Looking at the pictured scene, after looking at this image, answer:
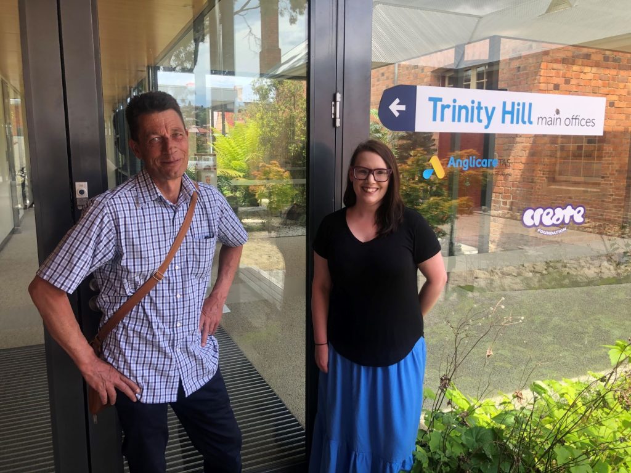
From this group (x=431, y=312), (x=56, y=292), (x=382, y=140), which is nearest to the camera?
(x=56, y=292)

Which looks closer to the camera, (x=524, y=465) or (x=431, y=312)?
(x=524, y=465)

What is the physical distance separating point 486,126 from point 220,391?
79.2 inches

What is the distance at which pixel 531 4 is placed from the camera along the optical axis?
3.13 m

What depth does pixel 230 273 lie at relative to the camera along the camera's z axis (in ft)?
7.04

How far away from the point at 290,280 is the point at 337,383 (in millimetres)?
669

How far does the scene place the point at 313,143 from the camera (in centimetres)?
234

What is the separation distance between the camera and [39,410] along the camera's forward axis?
239 centimetres

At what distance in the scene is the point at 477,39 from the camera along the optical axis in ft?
9.63

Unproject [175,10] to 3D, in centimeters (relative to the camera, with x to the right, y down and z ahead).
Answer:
(-66, -106, 229)

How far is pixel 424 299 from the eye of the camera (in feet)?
7.02

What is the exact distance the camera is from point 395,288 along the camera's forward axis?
6.37ft

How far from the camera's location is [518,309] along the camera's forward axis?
3.35 m

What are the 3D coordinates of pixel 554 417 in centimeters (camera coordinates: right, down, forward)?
(131, 99, 267)

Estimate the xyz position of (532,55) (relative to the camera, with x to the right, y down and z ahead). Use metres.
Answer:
(1.37, -1.14, 3.08)

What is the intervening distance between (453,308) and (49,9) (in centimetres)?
262

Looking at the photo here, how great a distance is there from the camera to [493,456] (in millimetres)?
2270

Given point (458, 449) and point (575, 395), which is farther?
point (575, 395)

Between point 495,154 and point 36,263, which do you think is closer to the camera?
point 36,263

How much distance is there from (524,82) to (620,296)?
1977 mm

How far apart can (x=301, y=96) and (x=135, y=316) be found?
1.30 m

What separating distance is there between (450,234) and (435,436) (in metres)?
1.21

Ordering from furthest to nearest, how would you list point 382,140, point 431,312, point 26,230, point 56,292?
point 431,312 → point 382,140 → point 26,230 → point 56,292
